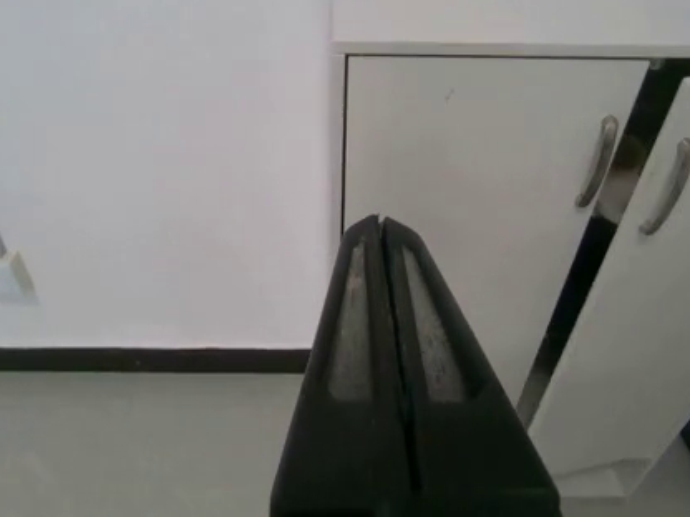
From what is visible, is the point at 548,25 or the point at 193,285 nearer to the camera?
the point at 548,25

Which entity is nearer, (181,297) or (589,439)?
(589,439)

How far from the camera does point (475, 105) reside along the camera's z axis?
427 millimetres

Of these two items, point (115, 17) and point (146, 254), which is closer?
point (115, 17)

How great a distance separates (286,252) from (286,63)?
30.5cm

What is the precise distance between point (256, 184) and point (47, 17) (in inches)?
12.72

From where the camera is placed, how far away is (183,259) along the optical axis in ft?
2.864

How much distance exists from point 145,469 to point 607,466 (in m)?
0.768

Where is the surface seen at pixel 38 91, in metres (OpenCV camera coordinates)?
(-0.394, -0.214, 0.691)

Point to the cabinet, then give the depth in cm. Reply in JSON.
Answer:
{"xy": [505, 202], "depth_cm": 49.3}

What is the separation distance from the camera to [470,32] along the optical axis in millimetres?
412

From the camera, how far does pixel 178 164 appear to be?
763 millimetres

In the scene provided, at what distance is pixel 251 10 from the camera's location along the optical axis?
2.091 ft

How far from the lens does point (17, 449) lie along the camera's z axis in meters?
0.921

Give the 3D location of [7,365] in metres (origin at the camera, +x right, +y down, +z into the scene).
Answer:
(-0.641, 0.203, 1.018)

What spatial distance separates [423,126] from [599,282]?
0.867 ft

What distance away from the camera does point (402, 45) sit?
0.391m

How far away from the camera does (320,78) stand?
0.671 meters
